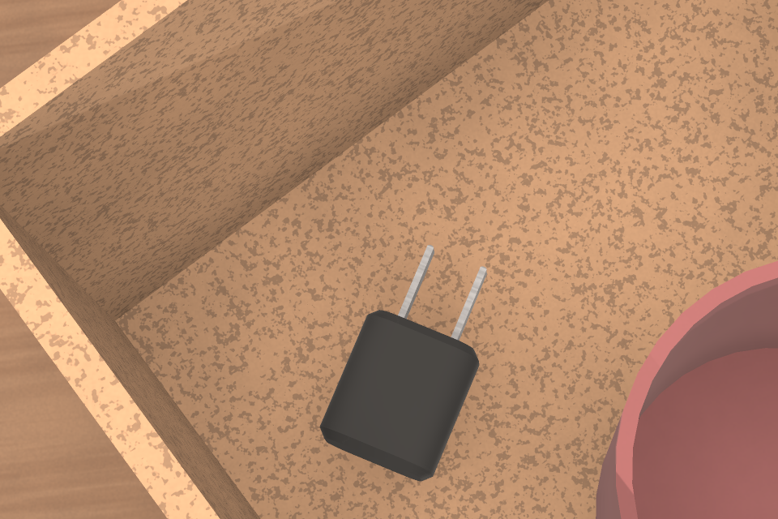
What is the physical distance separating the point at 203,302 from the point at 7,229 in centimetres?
16.8

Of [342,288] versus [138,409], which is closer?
[138,409]

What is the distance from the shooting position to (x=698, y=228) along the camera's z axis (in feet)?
1.898

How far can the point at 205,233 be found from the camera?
0.566m

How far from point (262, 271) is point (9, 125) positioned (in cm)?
16.9

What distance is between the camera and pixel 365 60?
52.8cm

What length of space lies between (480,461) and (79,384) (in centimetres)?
17.8

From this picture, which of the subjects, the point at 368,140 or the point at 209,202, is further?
the point at 368,140

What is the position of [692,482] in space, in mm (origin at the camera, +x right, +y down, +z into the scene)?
(67, 49, 564)

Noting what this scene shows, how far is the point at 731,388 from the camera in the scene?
0.568 meters

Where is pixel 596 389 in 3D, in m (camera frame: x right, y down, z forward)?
(0.046, 0.029, 0.573)

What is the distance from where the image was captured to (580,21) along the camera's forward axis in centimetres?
58.8

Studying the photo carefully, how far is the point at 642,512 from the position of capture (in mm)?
564

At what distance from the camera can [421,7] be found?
1.708 ft

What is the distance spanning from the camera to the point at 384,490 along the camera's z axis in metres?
0.571

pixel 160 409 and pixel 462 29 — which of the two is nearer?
pixel 160 409

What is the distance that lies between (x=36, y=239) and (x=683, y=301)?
0.163 metres

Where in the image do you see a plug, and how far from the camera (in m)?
(403, 388), 0.554 m
